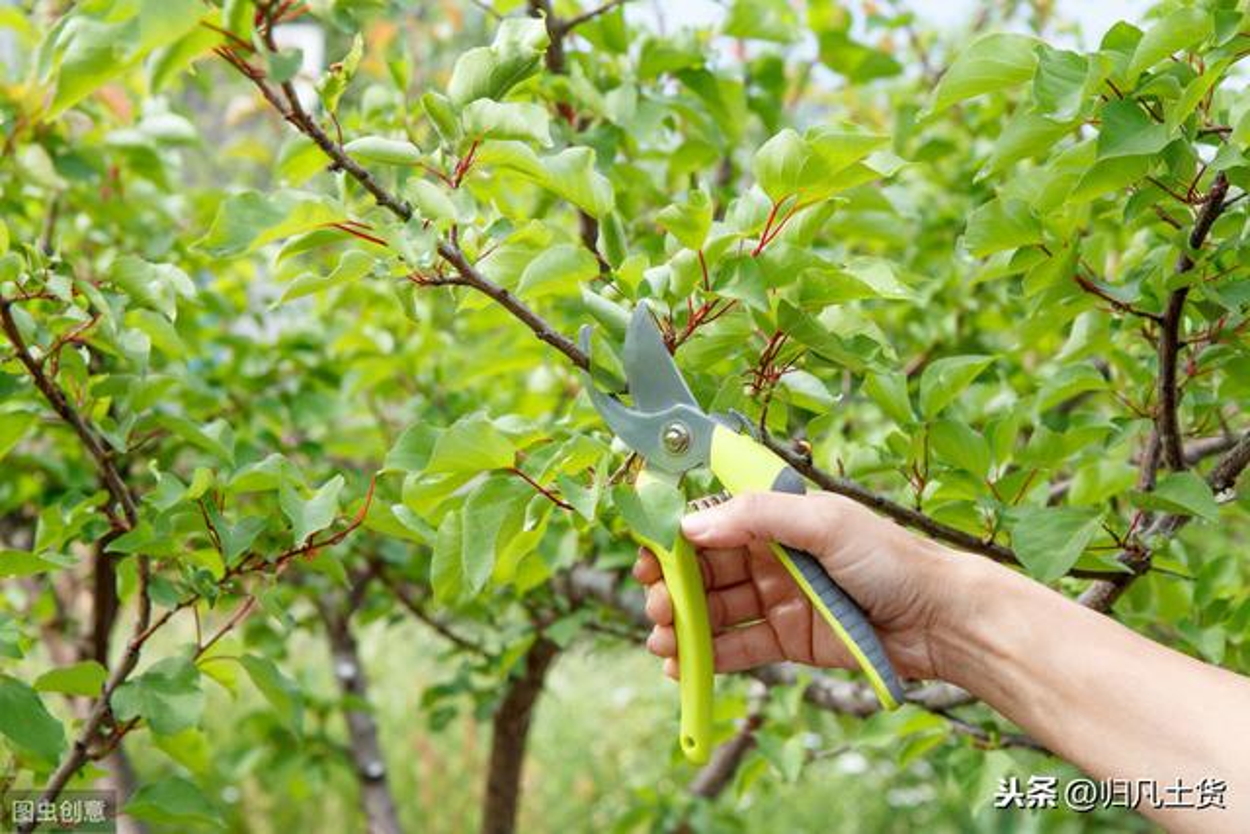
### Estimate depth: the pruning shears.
~807 mm

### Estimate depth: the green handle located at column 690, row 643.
~840 mm

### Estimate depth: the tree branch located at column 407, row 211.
~793 mm

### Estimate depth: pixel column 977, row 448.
~906 mm

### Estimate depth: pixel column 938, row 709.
~1068 mm

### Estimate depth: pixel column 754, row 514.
~787 mm

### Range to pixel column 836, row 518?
~804 mm

